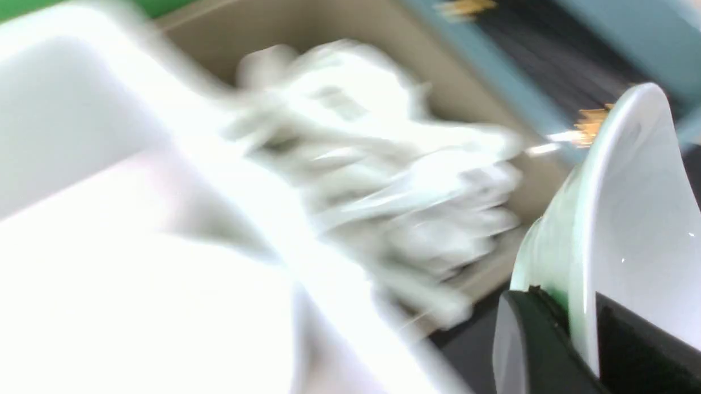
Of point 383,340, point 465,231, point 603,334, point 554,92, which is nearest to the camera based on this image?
point 603,334

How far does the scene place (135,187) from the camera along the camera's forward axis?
1.430ft

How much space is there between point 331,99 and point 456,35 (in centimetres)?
12.3

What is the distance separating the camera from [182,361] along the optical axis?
0.308m

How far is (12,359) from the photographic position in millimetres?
376

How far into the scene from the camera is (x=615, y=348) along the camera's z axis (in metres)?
0.091

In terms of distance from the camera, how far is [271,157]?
404mm

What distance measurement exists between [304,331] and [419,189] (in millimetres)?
142

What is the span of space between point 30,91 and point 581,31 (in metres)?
0.523

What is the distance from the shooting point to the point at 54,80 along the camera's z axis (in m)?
0.346

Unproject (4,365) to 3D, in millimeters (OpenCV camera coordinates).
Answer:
(-251, 123, 374)

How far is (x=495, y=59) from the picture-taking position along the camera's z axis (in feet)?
1.412

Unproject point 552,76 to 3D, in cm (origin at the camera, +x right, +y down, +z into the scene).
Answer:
(20.8, -12.4, 53.0)

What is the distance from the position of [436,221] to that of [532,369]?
0.987 ft

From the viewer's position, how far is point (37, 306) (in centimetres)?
39.2

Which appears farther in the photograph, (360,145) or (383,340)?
(360,145)

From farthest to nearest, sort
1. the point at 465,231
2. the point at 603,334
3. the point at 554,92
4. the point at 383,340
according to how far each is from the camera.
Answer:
the point at 554,92 → the point at 465,231 → the point at 383,340 → the point at 603,334

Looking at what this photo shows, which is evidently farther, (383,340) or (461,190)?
(461,190)

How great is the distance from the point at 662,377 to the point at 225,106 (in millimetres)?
388

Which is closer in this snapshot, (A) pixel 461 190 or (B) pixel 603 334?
(B) pixel 603 334

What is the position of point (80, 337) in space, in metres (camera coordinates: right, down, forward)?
(-0.202, 0.105, 0.387)

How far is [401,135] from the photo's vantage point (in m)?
0.411

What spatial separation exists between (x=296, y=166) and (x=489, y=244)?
0.157 meters
